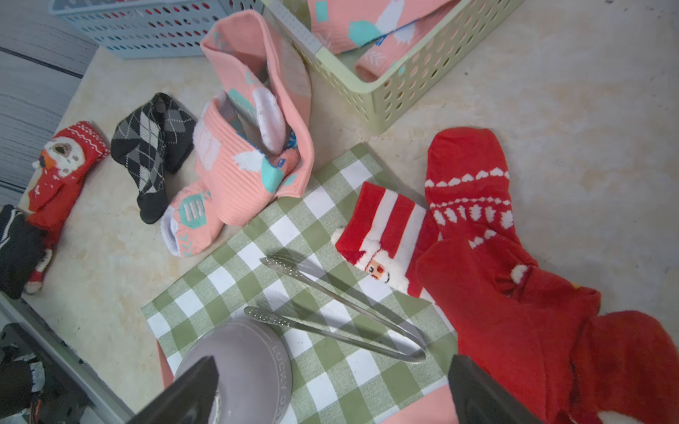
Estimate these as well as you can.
[request] Looking at this photo, what's the depth of the Santa at (x=386, y=227)? (Unit: centimetres) Roughly is fine.
[reply] It's 22 cm away.
[request] Please report how much more distance separates the camera from the point at (x=333, y=139) than from the point at (x=562, y=279). (Unit: centimetres) Roughly is fine.
[reply] 9 cm.
[request] I want to know how far the point at (x=609, y=265) is from the camera. (Unit: centimetres) Roughly is fine.
[reply] It's roughly 20 cm from the lens.
[request] Depth reading at the point at (x=573, y=365)? (Unit: centimetres) Roughly is fine.
[reply] Roughly 16 cm.
[request] Tell me the distance from the viewpoint to the point at (x=322, y=229). (Unit: centimetres) Roughly is fine.
[reply] I'd estimate 25 cm.
[request] Checking: how far is the point at (x=241, y=313) from my camera right now? (Unit: centimetres) Roughly is fine.
[reply] Around 27 cm.
